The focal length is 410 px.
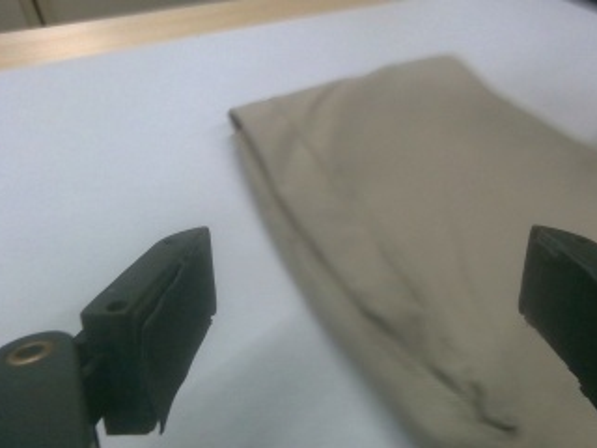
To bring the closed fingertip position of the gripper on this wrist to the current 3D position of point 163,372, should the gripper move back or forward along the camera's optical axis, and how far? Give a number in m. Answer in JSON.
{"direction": "back", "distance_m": 0.043}

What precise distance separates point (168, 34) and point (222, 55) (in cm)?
9.2

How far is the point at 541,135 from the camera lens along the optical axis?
22.6 cm

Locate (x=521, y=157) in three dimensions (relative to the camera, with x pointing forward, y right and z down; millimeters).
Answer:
(209, 120, -36)

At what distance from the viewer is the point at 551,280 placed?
8.0cm

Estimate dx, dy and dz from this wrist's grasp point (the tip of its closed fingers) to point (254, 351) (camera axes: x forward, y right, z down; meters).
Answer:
(0.016, -0.032, 0.033)

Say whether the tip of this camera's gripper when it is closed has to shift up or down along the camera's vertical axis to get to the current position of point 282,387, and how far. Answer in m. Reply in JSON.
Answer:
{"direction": "down", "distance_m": 0.042}

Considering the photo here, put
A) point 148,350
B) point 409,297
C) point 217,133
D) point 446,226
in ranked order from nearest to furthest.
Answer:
1. point 148,350
2. point 409,297
3. point 446,226
4. point 217,133

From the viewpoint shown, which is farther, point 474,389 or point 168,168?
point 168,168

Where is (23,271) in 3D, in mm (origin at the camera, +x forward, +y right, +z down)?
(142, -93, 16)

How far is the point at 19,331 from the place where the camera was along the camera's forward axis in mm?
127

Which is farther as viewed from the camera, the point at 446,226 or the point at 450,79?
the point at 450,79

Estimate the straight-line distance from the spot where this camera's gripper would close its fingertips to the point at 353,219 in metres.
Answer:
0.057

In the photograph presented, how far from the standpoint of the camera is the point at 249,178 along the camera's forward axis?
0.180m

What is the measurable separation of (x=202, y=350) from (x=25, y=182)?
109 millimetres

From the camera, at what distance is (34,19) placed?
3.790ft

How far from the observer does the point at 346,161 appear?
0.635ft

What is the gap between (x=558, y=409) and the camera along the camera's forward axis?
12.0cm

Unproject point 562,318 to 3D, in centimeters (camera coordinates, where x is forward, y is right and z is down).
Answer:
(7.6, 5.2, 1.9)

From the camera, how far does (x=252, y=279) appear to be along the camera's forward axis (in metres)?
0.146

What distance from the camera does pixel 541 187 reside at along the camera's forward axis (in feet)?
0.631

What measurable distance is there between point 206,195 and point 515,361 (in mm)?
132

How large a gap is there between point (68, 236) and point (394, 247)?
0.123m

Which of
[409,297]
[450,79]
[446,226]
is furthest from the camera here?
[450,79]

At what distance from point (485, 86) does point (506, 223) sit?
0.430 feet

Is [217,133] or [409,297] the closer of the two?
[409,297]

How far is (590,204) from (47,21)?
142.1 centimetres
